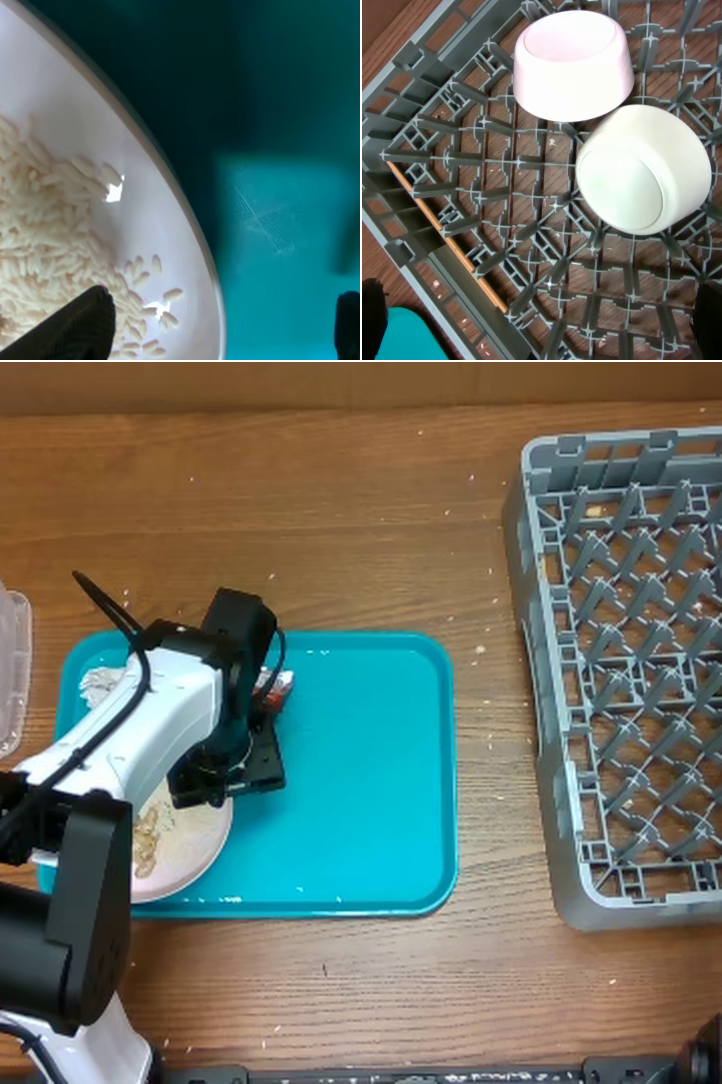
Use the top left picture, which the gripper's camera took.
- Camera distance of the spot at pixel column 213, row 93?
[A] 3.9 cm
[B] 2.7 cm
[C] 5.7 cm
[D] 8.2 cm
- [D] 8.2 cm
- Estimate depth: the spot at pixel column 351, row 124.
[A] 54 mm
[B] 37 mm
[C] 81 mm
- [C] 81 mm
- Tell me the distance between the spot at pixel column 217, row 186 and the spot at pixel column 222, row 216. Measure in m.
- 0.009 m
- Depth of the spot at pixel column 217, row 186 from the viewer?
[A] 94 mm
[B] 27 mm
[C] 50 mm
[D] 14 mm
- [A] 94 mm
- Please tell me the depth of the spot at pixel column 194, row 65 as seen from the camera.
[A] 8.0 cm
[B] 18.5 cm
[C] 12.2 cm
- [A] 8.0 cm
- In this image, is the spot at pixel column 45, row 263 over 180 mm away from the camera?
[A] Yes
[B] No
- [B] No
